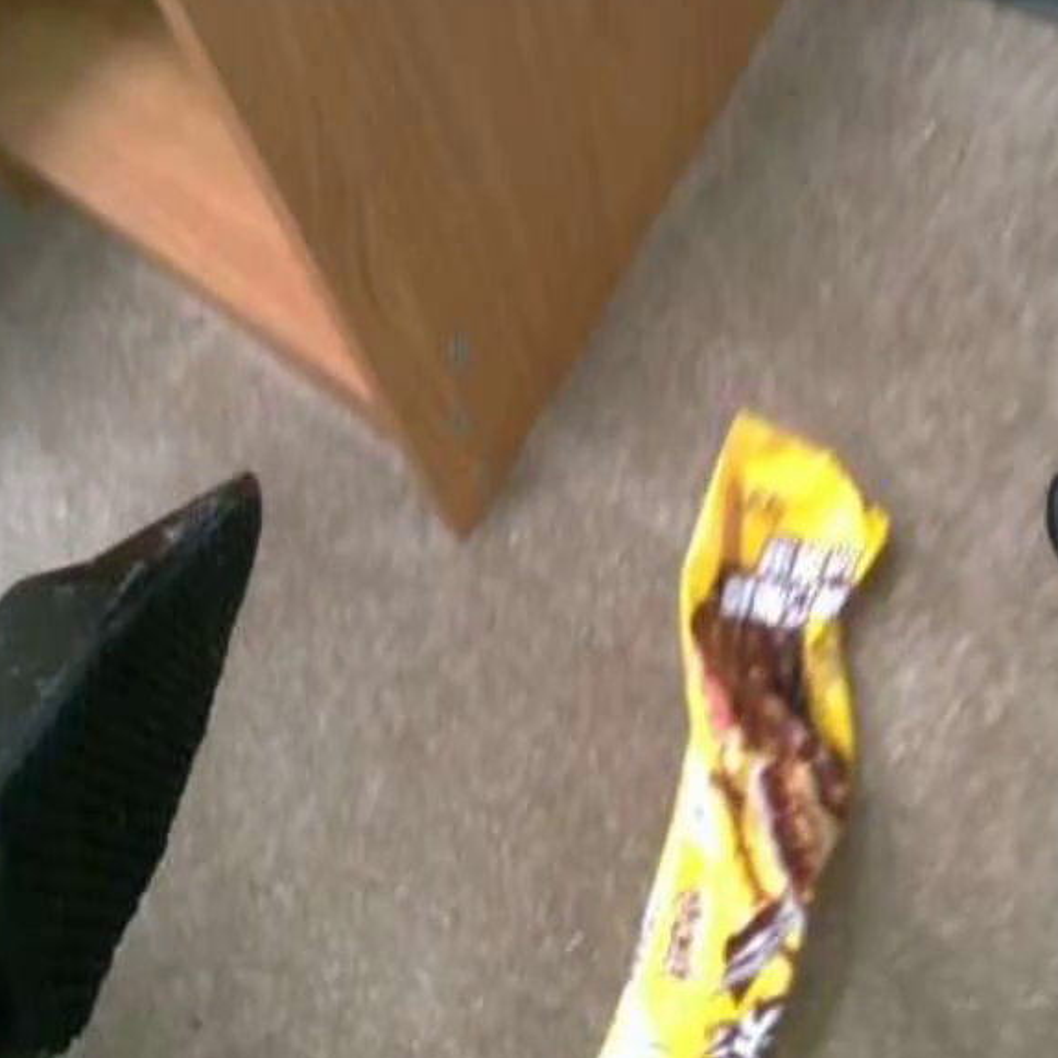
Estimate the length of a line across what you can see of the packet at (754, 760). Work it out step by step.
Real span ≈ 5.4 cm
Edge pixels: (685, 748), (852, 777)
Span in pixels = √((852 - 685)² + (777 - 748)²) = 169 px
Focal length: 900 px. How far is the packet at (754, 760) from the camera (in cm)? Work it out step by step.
Distance from the camera = focal length × real span / span in pixels = 900 × 5.4 / 169 = 28.8 cm
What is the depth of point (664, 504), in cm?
36.0
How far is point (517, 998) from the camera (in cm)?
29.9
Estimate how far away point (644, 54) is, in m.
0.358
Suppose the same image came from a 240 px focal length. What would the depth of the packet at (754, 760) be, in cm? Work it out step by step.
Distance from the camera = focal length × real span / span in pixels = 240 × 5.4 / 169 = 7.7 cm
